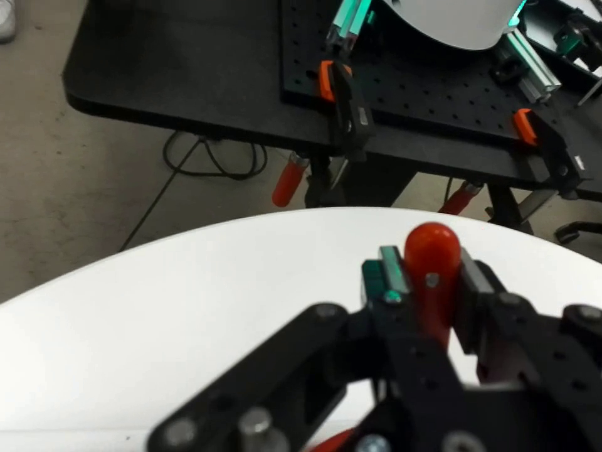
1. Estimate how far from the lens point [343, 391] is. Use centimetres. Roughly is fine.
approximately 12 centimetres
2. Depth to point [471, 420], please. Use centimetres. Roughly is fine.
approximately 7 centimetres
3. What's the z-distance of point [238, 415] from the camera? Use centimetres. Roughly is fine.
approximately 9 centimetres
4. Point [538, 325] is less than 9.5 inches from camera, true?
yes
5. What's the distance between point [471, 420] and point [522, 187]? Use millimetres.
approximately 406 millimetres
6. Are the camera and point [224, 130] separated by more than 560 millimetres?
no
